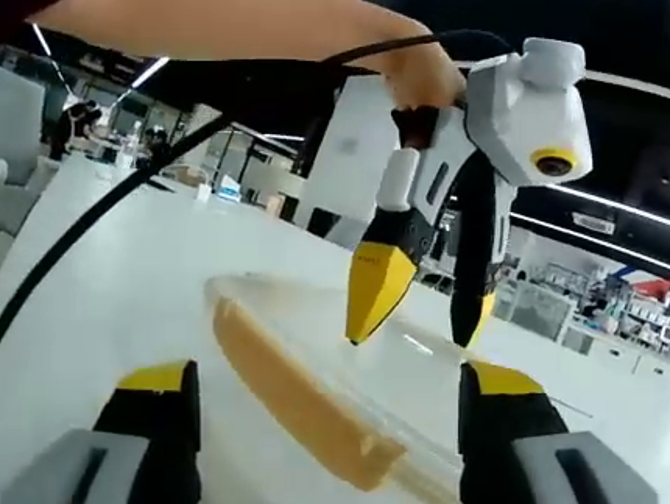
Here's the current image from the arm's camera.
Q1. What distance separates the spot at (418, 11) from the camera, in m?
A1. Maybe 2.42 m.

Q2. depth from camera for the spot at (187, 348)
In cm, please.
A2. Looks like 24 cm.

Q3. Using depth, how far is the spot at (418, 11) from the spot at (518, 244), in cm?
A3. Close to 520 cm.

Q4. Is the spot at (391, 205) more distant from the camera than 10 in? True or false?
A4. false

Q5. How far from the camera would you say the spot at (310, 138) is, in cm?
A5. Depth: 439 cm.

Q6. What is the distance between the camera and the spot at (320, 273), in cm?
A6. About 75 cm.

